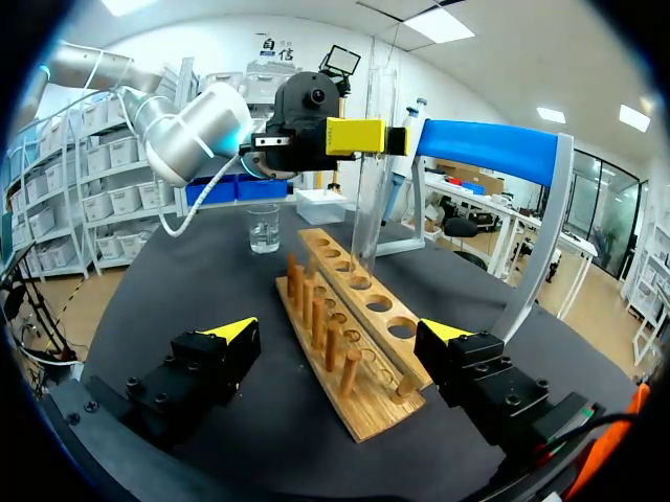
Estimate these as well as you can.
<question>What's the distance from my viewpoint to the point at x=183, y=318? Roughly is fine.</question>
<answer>around 9 inches</answer>
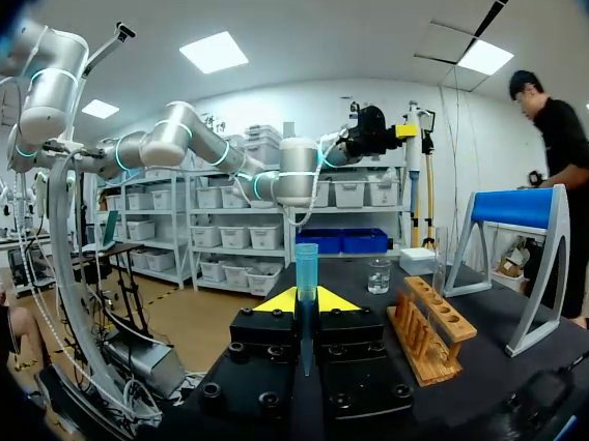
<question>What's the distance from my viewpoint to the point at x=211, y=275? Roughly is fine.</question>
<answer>around 92 inches</answer>
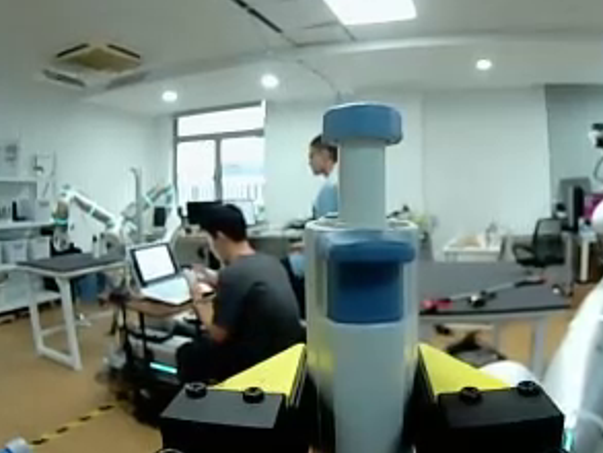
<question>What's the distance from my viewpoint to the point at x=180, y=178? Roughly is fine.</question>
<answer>around 239 inches</answer>
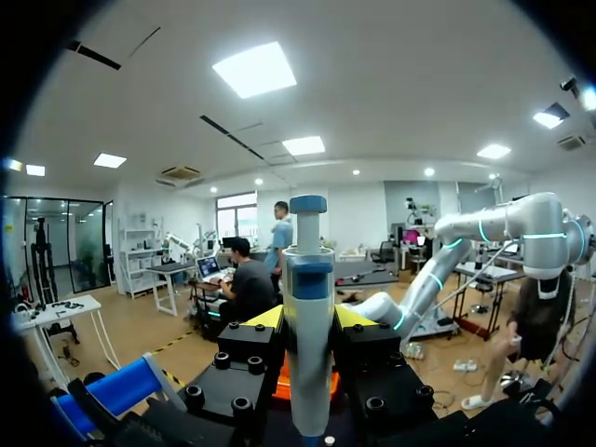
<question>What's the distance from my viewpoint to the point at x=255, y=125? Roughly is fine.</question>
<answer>around 89 inches</answer>
